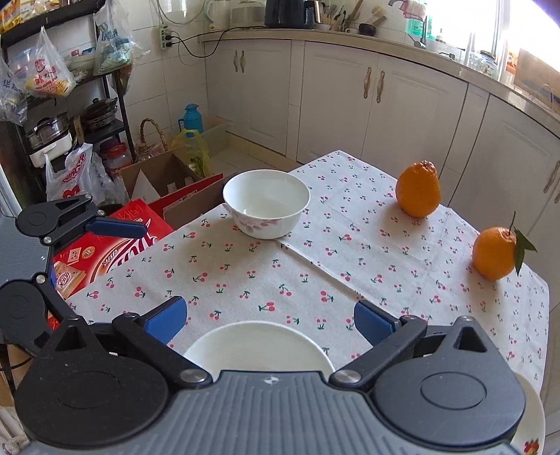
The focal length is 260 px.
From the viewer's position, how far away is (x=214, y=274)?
301 mm

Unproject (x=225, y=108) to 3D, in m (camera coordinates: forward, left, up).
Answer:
(1.585, 0.304, 0.888)

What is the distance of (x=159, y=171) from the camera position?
0.984 metres

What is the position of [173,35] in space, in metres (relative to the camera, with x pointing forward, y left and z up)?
(1.138, 0.595, 1.242)

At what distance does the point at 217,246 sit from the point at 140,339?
26.4 cm

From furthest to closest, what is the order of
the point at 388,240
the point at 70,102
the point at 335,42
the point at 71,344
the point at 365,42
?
the point at 70,102 > the point at 335,42 > the point at 365,42 > the point at 388,240 > the point at 71,344

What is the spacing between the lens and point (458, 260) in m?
0.325

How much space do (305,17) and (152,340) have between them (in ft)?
4.659

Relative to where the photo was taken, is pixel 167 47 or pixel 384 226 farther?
pixel 167 47

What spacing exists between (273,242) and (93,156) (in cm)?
101.0

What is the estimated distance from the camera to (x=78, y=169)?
85.7 cm

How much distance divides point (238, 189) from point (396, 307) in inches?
9.92

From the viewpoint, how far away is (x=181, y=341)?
239 mm

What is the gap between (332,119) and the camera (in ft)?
3.587

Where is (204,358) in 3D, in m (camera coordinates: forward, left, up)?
(0.159, 0.045, -0.080)

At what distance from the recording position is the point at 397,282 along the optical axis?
0.297 metres

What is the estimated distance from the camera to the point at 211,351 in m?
0.161

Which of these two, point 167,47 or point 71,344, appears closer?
point 71,344

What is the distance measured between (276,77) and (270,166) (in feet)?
1.812

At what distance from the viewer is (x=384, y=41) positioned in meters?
0.682

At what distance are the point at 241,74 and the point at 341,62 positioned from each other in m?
0.674

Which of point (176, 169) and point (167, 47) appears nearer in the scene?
point (176, 169)

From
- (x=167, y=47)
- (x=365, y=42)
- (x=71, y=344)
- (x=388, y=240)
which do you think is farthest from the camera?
(x=167, y=47)
